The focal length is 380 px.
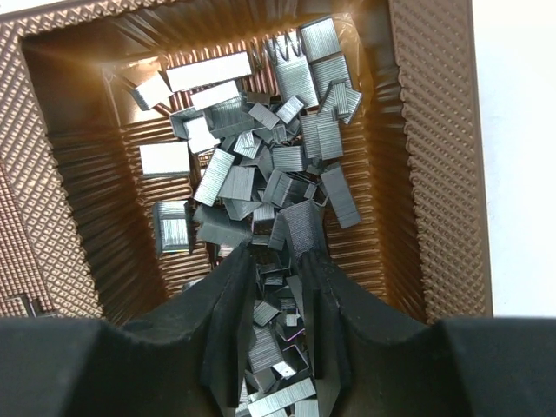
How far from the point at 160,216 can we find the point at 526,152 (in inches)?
5.85

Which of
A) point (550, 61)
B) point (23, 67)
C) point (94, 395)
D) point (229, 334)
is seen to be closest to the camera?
point (94, 395)

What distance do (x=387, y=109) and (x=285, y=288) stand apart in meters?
0.08

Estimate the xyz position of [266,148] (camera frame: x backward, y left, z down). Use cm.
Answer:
(-14.8, 0.4, -2.4)

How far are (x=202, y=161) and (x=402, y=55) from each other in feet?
0.27

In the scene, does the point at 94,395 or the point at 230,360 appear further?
the point at 230,360

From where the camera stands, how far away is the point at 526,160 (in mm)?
146

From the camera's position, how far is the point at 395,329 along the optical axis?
0.07 m

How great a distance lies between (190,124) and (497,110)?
0.12 m

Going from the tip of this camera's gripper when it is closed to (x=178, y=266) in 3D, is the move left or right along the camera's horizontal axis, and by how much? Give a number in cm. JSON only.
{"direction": "left", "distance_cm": 4.2}

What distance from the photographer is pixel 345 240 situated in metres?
0.15

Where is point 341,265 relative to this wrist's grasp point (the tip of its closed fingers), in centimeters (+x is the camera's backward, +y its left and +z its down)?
(-0.9, -2.7, 0.6)

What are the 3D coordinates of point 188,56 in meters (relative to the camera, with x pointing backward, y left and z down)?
(-0.143, 0.034, -0.058)

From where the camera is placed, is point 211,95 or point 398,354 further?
point 211,95

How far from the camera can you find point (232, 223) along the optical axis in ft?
0.51

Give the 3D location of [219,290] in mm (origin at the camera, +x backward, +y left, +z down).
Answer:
(-97, 15, 21)

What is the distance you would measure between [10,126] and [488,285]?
0.15m

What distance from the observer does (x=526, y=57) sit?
13.7 centimetres

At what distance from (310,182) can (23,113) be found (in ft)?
0.32

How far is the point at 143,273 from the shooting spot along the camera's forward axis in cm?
15.0

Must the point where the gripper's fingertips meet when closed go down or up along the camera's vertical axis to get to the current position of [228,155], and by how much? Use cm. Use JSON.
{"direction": "up", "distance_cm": 3.9}

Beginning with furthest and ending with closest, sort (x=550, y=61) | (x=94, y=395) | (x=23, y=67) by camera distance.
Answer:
(x=550, y=61) → (x=23, y=67) → (x=94, y=395)

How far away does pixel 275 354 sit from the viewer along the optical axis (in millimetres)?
162

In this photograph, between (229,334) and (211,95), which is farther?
(211,95)

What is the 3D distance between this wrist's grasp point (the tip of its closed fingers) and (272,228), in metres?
0.01

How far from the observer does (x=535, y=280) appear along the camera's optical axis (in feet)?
0.52

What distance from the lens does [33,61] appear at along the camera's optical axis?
11.0 cm
